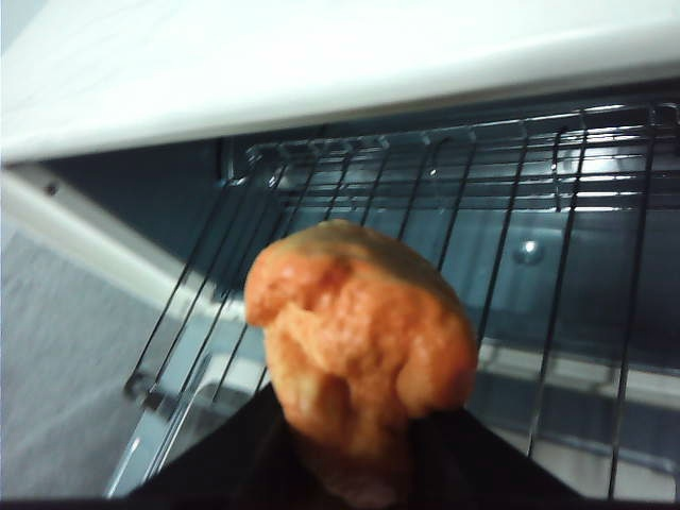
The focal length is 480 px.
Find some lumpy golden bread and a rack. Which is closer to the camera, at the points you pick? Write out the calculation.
Lumpy golden bread: pixel (372, 350), depth ≈ 7.9 cm
Rack: pixel (556, 169), depth ≈ 24.3 cm
Compare the depths: 7.9 < 24.3
Closer: lumpy golden bread
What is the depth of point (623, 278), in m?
0.210
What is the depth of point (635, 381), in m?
0.190
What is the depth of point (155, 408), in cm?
27.0
